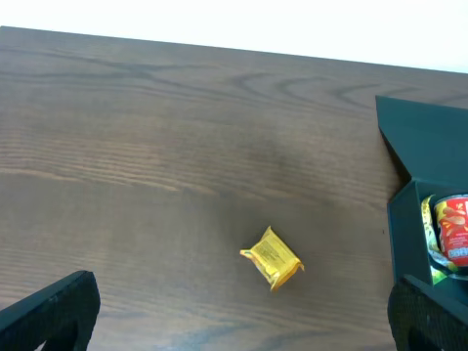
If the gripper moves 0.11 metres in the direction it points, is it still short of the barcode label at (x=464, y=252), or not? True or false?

true

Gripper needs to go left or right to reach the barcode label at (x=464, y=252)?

Right.

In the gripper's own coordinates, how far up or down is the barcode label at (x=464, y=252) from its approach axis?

Down: 0.196 metres.

